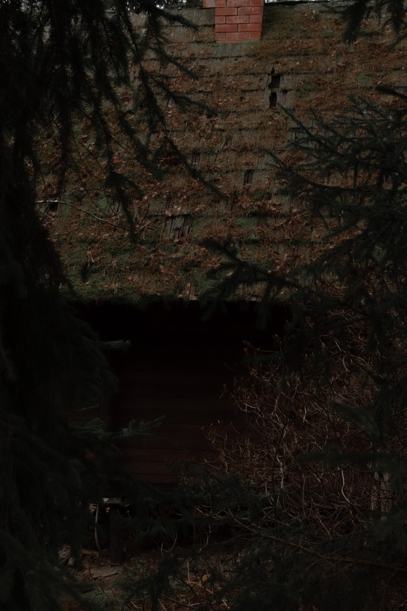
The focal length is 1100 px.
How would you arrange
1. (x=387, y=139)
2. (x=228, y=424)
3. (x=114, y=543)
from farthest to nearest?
(x=114, y=543) → (x=228, y=424) → (x=387, y=139)

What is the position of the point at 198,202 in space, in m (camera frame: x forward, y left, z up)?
(9.52, 0.05, 0.89)

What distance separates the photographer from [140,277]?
29.2 feet

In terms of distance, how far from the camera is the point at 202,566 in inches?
287

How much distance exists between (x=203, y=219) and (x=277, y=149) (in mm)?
984

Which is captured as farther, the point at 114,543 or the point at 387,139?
the point at 114,543

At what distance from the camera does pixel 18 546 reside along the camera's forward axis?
2468mm

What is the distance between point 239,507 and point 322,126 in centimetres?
244

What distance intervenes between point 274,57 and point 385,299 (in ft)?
21.3

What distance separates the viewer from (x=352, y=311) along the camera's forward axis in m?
5.19

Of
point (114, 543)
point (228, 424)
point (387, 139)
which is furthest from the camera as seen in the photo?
point (114, 543)

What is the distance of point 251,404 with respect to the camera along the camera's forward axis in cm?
705

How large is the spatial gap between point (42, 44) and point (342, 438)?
11.1ft

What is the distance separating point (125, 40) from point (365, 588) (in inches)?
89.7

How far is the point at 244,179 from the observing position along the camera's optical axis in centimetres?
979

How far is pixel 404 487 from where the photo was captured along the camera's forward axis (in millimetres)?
3336

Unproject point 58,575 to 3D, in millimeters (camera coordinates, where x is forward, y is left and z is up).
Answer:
(2502, 325, -601)

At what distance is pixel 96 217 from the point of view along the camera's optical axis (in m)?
9.46

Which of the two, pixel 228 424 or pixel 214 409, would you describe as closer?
pixel 228 424

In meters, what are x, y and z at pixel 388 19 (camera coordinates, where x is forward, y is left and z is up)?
(4.56, -0.78, 1.20)

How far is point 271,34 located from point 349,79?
1.19m

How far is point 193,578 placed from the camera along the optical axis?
808 cm
